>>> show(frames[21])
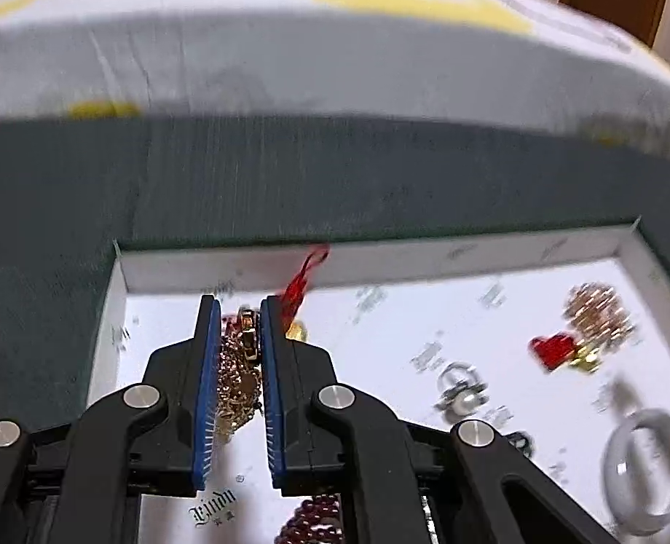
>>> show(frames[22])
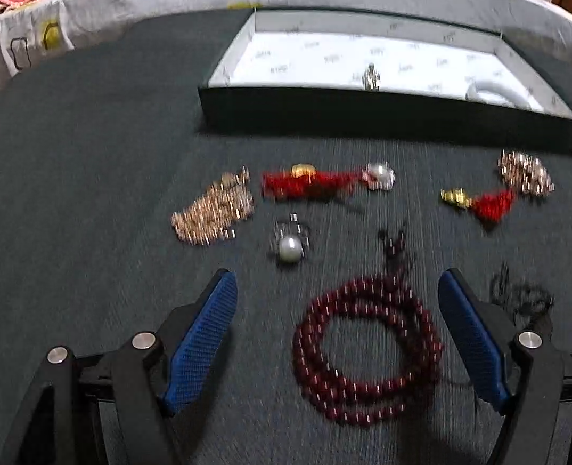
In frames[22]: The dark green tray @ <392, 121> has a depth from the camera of 21.1 centimeters.
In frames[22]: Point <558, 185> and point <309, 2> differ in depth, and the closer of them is point <558, 185>.
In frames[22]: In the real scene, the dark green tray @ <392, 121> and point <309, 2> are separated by 43.5 centimeters, point to point.
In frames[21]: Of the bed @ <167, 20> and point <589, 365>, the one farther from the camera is the bed @ <167, 20>.
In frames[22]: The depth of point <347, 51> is 30.7 centimeters.
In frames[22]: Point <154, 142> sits 22.3 centimeters from the camera.
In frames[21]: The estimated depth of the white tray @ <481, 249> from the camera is 23.9 centimeters.
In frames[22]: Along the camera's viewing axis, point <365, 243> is 16.7 centimeters out.
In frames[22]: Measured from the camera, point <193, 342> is 8.5 centimeters away.
